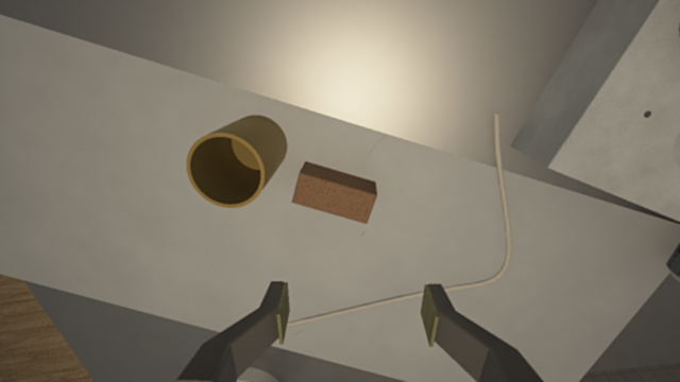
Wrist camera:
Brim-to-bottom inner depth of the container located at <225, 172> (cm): 7.1
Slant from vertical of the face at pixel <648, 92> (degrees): 90
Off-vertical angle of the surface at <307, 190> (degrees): 90
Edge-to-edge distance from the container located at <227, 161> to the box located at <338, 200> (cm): 1.7
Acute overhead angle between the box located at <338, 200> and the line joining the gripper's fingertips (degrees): 16
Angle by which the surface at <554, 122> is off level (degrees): 90
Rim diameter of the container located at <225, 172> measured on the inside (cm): 4.5
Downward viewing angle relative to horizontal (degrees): 68
